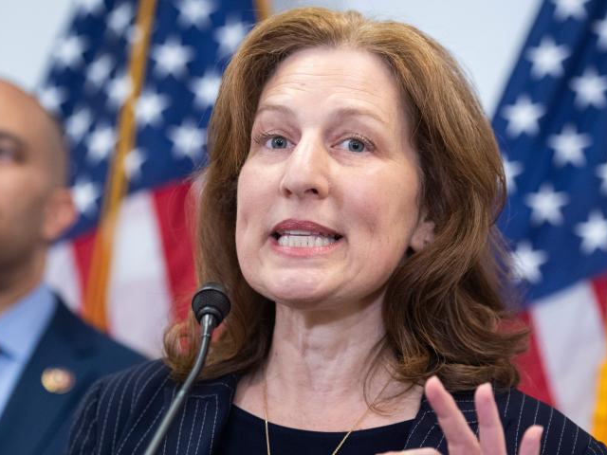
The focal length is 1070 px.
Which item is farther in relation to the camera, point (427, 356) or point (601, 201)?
point (601, 201)

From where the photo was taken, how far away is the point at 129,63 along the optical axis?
3.29 m

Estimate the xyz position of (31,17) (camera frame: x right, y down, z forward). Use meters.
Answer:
(-0.91, -0.70, 3.56)

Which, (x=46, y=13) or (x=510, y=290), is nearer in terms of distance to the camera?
(x=510, y=290)

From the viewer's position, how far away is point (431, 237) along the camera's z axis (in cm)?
184

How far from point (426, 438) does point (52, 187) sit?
1.77 metres

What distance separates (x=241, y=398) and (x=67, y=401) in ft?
3.00

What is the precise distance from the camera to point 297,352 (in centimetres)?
180

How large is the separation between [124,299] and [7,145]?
583 millimetres

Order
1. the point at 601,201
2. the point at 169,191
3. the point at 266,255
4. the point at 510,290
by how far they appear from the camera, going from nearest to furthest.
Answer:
the point at 266,255, the point at 510,290, the point at 601,201, the point at 169,191

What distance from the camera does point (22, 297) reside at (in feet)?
9.63

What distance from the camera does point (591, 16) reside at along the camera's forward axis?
108 inches

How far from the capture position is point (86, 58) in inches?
133

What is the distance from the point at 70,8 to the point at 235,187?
1.79 m

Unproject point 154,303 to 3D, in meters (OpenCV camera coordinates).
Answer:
(-0.45, 0.23, 3.20)

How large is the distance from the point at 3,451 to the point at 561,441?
1.43 metres

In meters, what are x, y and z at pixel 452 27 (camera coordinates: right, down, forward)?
(0.42, -0.55, 2.97)

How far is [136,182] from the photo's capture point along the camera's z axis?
3243 mm

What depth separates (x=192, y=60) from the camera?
3.25 m

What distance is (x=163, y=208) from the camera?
126 inches

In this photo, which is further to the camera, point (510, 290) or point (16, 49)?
point (16, 49)

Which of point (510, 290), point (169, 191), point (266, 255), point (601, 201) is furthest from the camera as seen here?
point (169, 191)

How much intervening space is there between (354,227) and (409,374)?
0.85ft
